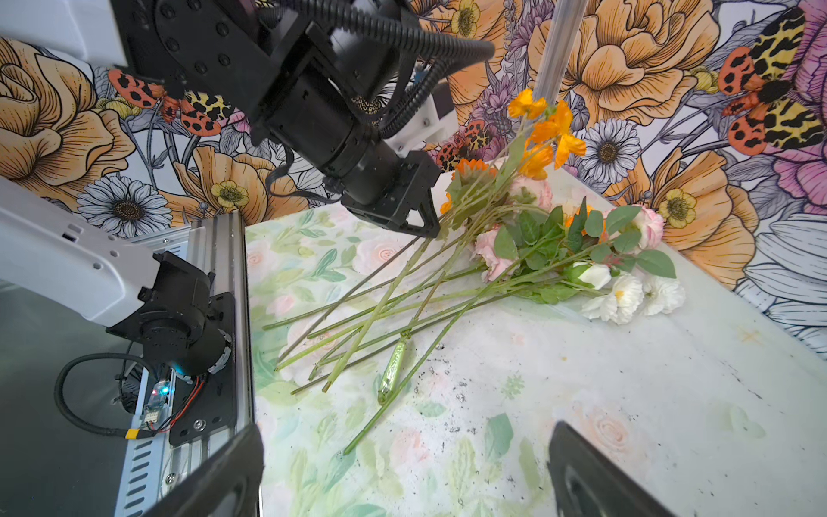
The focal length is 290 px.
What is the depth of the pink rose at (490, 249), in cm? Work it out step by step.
Physical size ≈ 6.6 cm
Endpoints: (484, 232), (500, 274)
Size in pixels = √((500 − 484)² + (274 − 232)²) = 45 px
Depth = focal length × physical size / size in pixels = 290 × 6.6 / 45 = 42.5 cm
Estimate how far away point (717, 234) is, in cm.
47.3
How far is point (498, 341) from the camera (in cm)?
40.6
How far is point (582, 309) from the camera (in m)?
0.421
